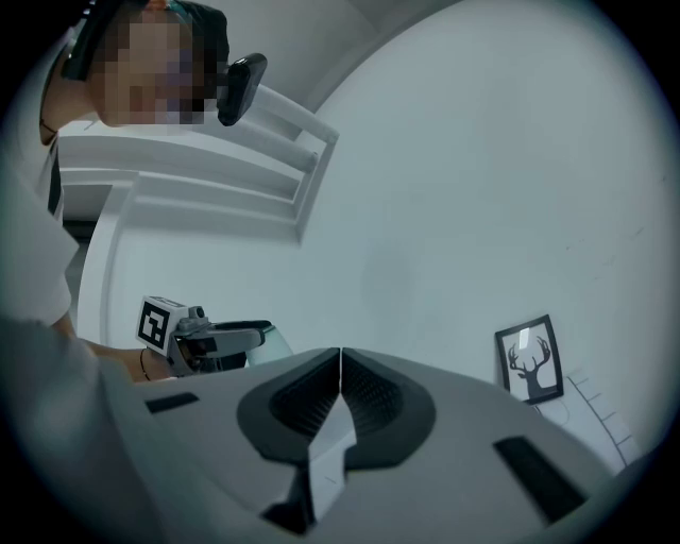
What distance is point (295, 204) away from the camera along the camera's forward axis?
3.340 feet

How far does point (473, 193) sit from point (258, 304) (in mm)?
873

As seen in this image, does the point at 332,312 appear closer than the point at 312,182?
Yes

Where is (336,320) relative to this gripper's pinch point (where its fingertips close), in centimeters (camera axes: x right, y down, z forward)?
(-1.2, 17.2, 58.2)

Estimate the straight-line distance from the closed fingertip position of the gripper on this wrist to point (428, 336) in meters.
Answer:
0.431

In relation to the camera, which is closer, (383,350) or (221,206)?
(383,350)

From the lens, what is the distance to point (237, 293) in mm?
618

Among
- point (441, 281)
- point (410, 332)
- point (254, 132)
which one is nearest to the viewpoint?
point (441, 281)

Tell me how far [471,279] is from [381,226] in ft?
1.093

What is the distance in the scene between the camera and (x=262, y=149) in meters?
0.693

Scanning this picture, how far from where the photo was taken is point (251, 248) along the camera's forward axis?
746mm

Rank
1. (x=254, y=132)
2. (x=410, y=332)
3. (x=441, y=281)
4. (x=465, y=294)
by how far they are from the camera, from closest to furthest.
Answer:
(x=465, y=294) → (x=441, y=281) → (x=410, y=332) → (x=254, y=132)

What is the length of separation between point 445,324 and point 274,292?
2.319 feet

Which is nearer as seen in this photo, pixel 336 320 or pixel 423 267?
pixel 423 267

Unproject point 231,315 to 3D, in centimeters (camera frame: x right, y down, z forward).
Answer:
(-44.4, 18.5, 56.5)

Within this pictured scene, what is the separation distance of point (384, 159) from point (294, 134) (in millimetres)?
1128

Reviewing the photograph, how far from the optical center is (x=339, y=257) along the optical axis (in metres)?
0.698

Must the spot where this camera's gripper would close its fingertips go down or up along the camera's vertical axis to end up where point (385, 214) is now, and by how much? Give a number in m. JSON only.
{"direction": "up", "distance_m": 0.251}

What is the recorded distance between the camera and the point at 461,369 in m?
0.332

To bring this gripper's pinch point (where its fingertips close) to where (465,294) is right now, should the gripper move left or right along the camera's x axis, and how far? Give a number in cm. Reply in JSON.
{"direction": "right", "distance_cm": 33.2}

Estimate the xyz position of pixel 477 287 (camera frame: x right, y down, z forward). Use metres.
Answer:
(0.346, 0.046, 0.332)

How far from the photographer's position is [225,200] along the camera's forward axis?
0.724 m

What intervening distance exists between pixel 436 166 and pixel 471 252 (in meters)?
0.287

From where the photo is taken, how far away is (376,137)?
570 mm

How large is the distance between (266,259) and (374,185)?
618 millimetres

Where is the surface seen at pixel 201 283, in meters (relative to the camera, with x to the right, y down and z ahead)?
(-0.556, 0.055, 0.523)

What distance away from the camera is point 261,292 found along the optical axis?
696 mm
